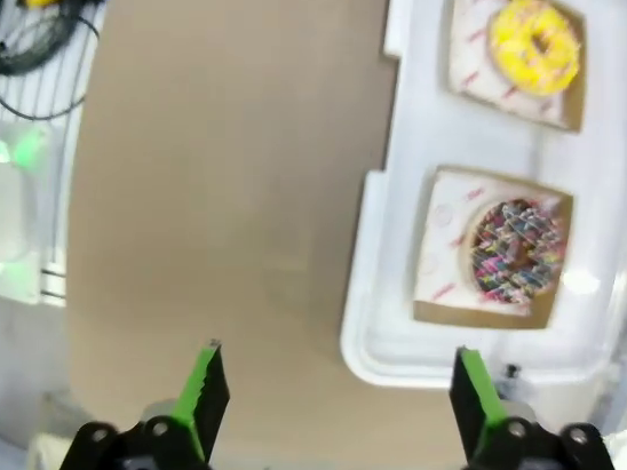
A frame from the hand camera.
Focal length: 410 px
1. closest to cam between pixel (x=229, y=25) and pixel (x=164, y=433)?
pixel (x=164, y=433)
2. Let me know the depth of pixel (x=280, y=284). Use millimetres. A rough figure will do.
355
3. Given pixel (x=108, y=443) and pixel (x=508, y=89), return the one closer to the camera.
pixel (x=108, y=443)
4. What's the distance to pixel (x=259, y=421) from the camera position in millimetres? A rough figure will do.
373
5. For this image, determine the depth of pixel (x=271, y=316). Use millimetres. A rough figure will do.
358
